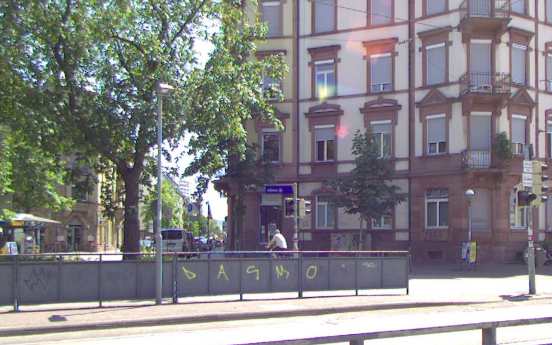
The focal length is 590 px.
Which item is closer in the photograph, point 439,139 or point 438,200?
point 438,200

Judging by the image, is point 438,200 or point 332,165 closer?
point 438,200

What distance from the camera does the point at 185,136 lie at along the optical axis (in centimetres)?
1908

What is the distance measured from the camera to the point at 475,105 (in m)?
30.1

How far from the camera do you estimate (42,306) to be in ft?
34.1

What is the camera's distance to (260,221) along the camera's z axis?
140 ft

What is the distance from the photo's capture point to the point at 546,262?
27429mm

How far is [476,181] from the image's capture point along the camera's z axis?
29.8 m

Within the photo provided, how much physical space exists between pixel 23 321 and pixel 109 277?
260 cm

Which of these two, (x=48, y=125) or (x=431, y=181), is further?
(x=431, y=181)

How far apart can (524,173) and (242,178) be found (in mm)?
17897

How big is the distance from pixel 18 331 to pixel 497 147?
25.4 m

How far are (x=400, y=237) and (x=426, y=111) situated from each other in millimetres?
6605

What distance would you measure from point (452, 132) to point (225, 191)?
45.6 feet

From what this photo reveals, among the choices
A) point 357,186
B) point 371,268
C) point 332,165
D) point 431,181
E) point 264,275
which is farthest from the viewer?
point 332,165

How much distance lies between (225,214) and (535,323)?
28.0 m

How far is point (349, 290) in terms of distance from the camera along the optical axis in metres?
13.4

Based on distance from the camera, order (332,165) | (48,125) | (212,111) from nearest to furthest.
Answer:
(48,125), (212,111), (332,165)

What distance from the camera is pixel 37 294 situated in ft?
35.0

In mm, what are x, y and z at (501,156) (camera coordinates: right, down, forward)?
(11624, -775, 29743)

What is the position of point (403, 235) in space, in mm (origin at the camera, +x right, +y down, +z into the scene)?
(6993, 3294, 31604)

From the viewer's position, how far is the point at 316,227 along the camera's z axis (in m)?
33.6

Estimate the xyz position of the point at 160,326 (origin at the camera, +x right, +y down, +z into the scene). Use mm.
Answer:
(-1789, 2322, 9144)
